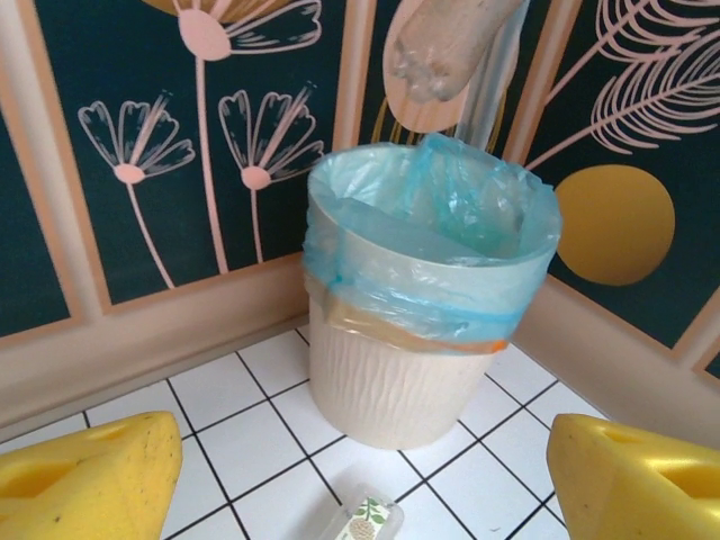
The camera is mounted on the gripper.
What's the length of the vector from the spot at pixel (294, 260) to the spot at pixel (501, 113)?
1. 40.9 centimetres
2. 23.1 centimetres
1. 40.9 centimetres
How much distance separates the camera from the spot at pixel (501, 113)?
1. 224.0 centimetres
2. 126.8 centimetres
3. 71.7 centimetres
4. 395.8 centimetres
3. 71.7 centimetres
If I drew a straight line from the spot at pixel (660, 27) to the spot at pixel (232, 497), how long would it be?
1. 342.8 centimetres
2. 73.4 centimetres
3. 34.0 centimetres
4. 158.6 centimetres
2. 73.4 centimetres
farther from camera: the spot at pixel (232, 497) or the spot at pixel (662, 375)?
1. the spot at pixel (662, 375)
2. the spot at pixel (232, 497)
1. the spot at pixel (662, 375)
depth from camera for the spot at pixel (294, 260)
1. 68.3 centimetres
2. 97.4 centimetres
1. 68.3 centimetres
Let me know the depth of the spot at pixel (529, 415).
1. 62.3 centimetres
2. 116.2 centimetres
1. 62.3 centimetres
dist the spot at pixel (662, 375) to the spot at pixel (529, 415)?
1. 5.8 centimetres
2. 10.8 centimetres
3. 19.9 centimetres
3. 19.9 centimetres
